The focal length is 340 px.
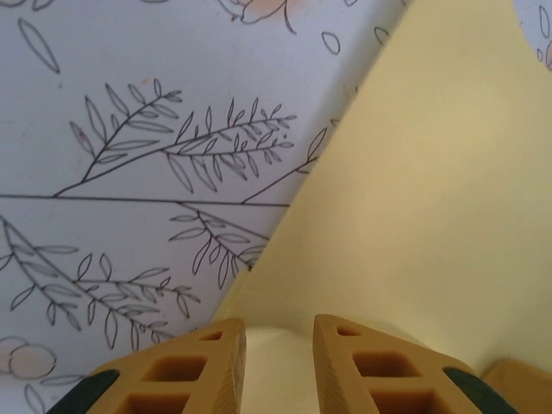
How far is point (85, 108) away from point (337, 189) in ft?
0.205

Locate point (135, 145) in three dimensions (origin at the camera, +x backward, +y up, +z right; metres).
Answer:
(-0.072, 0.013, -0.029)

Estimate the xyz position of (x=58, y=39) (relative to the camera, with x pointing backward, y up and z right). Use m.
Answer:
(-0.062, 0.031, -0.040)

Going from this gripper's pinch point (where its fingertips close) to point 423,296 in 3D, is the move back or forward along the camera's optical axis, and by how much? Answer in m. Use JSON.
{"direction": "forward", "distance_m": 0.025}

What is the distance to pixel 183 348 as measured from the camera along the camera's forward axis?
7.3 centimetres

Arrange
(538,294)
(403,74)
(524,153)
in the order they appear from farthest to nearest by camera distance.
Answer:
1. (538,294)
2. (524,153)
3. (403,74)

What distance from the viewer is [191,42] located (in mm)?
71

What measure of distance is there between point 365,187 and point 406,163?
0.050ft

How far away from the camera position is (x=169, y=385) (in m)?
0.060

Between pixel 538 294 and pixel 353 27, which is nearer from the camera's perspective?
pixel 353 27

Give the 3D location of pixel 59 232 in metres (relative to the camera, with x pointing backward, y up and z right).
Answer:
(-0.071, -0.005, -0.045)

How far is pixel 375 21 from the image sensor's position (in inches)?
3.34

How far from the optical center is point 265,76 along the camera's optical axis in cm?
7.8

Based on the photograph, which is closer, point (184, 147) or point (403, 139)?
point (184, 147)

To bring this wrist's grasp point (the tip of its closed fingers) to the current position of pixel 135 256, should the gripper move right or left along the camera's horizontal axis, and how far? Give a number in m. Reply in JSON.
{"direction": "left", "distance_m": 0.034}

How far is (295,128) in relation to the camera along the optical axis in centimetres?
8.5

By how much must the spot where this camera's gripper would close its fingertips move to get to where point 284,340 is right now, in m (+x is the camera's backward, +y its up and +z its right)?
(-0.007, -0.005, 0.002)

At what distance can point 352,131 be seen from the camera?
0.296 feet

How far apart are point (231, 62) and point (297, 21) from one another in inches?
0.72

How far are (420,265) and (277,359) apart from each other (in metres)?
0.056

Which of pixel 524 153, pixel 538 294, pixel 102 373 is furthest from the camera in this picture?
pixel 538 294

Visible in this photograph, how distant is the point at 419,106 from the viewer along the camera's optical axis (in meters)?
0.096

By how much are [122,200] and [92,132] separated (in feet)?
0.050

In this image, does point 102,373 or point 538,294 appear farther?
point 538,294

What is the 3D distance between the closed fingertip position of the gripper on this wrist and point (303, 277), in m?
0.017

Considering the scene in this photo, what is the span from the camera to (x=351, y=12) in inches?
3.22

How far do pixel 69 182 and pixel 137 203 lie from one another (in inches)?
0.55
